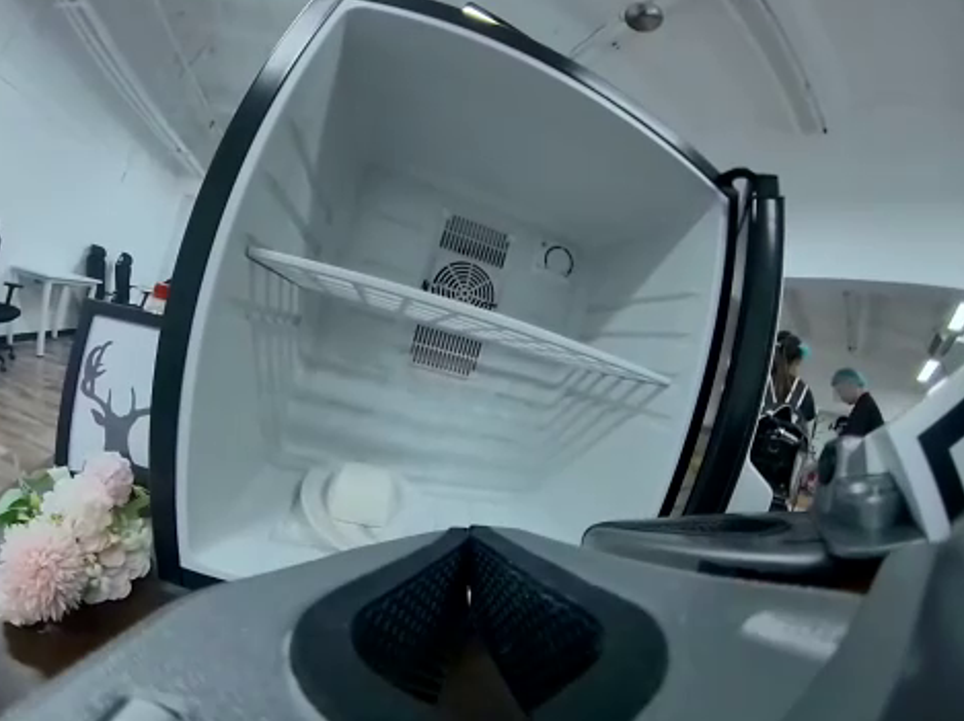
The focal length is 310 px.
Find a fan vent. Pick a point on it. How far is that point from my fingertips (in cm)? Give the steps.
Where the fingertips would meet: pixel (496, 519), depth ≈ 11.0 cm
Fan vent: pixel (471, 239), depth ≈ 38.3 cm
Ahead = object depth - fingertip depth = 38.3 - 11.0 = 27.3 cm
Right of the fingertips ≈ -1.3 cm
Down from the fingertips ≈ -23.2 cm
Straight-line distance = √(ahead² + right² + down²) = √(27.3² + (-1.3)² + (-23.2)²) = 35.8 cm
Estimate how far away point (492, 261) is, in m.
0.394
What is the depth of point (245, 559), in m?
0.172
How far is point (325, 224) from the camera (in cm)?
29.4
